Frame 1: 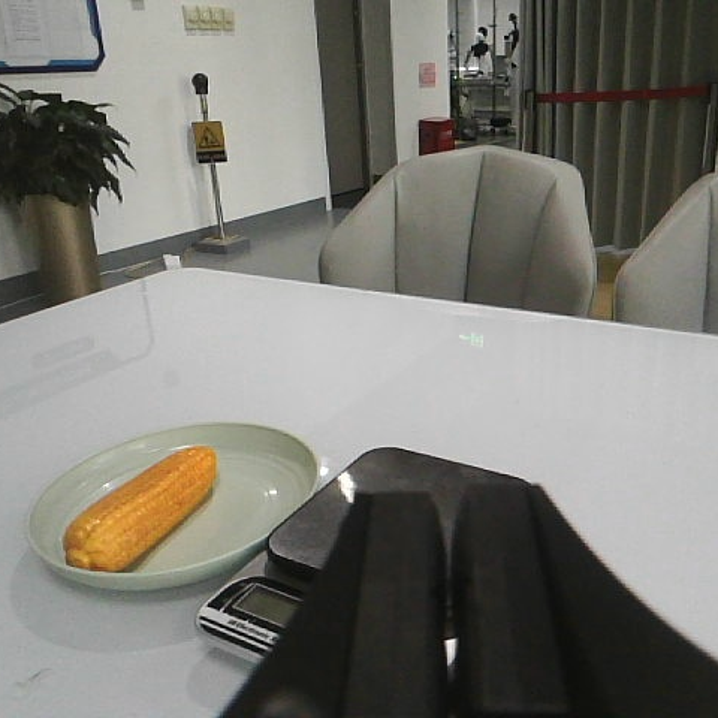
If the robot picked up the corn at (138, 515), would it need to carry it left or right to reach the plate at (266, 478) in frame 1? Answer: right
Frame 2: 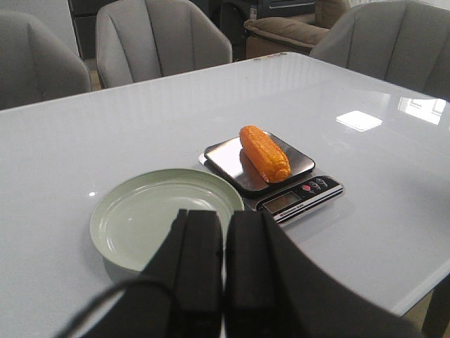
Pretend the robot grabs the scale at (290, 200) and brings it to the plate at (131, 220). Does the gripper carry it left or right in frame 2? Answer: left
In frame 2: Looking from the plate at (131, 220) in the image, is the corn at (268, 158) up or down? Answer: up
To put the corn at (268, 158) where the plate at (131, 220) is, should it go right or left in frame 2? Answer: left
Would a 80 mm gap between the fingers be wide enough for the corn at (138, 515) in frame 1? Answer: yes
